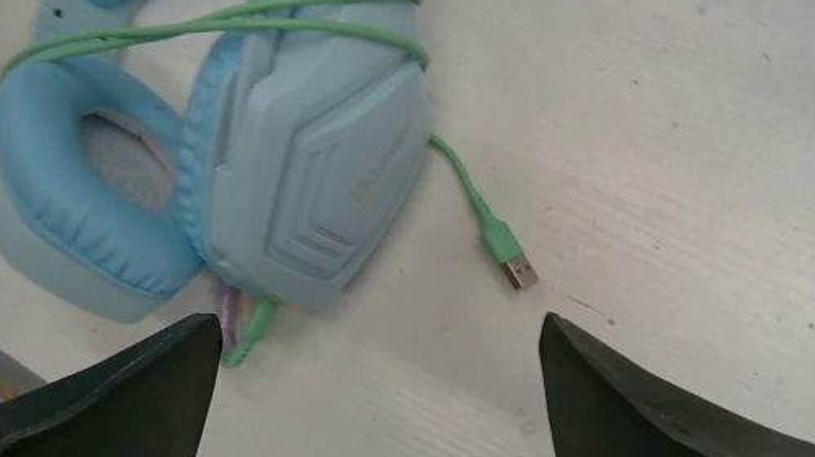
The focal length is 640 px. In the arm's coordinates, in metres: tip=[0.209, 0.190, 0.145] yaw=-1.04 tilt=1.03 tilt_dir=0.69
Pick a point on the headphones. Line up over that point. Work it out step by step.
Headphones: at (108, 195)
Going straight down, the gripper lands at: (467, 335)
Offset right in the image ≈ -0.108 m
Offset up in the image ≈ 0.046 m
Image right, in the arm's axes = (cos(yaw), sin(yaw)) = (cos(-1.04), sin(-1.04)) = (0.506, -0.862)
Image up, in the arm's axes = (-sin(yaw), cos(yaw)) = (0.862, 0.506)
Move = offset right · image right + offset up · image up = -0.108 · (0.506, -0.862) + 0.046 · (0.862, 0.506) = (-0.015, 0.116) m
Target = tip + move = (0.209, 0.190) + (-0.015, 0.116) = (0.194, 0.306) m
Distance to move = √((-0.015)² + 0.116²) = 0.117 m
Lined up already (within 0.02 m)? 0.117 ≥ 0.02, so no
